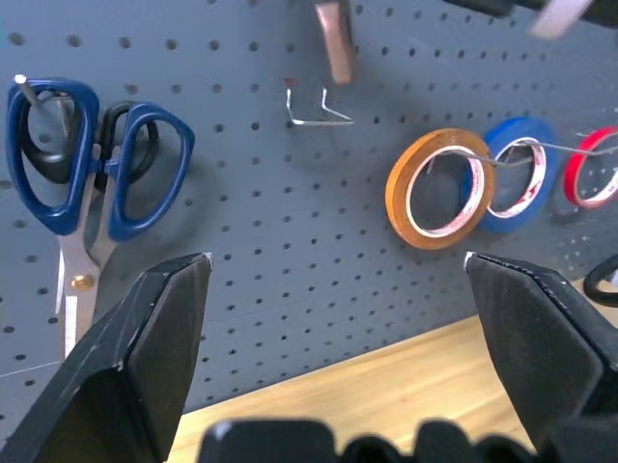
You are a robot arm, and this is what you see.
Query: What's the camera's distance to the point at (363, 227)?
Result: approximately 35.4cm
Query: If I drew a straight line from the point at (282, 367) to the point at (261, 197), how long would it be?
Result: approximately 19.8cm
Query: depth from camera for the point at (282, 367)
Result: approximately 39.8cm
